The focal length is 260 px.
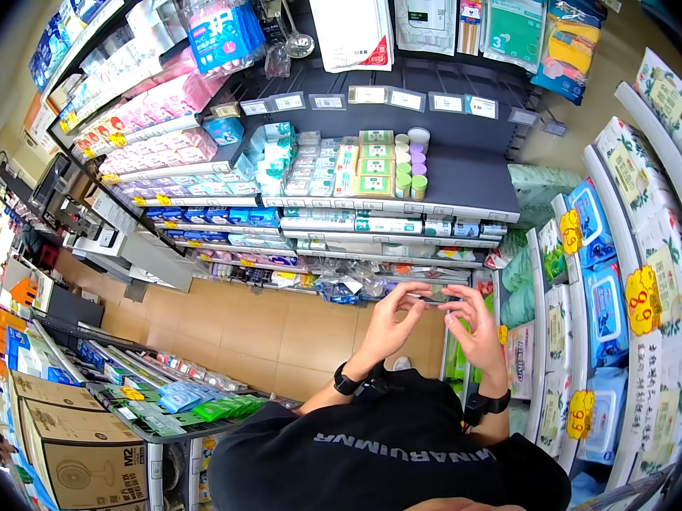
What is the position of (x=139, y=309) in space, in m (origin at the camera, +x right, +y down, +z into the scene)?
(-1.961, 0.526, 1.976)

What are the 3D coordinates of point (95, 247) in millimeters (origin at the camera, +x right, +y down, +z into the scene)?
(-1823, -60, 1312)

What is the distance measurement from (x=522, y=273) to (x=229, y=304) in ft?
6.033

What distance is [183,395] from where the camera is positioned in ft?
2.300

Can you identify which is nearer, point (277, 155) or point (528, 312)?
point (528, 312)

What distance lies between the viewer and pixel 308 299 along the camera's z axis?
1857mm

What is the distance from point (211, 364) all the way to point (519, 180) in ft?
6.744

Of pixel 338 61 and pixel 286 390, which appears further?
pixel 286 390

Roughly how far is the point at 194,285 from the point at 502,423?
222.5 cm

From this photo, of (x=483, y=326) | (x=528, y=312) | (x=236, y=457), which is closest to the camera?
(x=236, y=457)

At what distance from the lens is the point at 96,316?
1843 mm

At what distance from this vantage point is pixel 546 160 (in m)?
0.723

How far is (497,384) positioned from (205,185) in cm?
104.0

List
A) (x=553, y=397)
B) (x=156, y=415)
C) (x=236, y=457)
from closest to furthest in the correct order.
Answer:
1. (x=236, y=457)
2. (x=553, y=397)
3. (x=156, y=415)

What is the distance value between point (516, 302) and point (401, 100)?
72.1cm

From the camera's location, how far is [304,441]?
0.278 metres

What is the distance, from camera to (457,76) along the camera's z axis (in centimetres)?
54.6

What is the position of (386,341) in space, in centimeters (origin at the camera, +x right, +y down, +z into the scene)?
(7.1, 13.5, 39.7)

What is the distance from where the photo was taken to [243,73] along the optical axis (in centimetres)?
63.5

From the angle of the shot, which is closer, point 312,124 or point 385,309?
point 385,309

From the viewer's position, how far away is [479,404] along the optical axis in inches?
13.17

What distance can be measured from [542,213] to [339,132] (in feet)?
2.904

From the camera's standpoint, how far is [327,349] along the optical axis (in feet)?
5.692
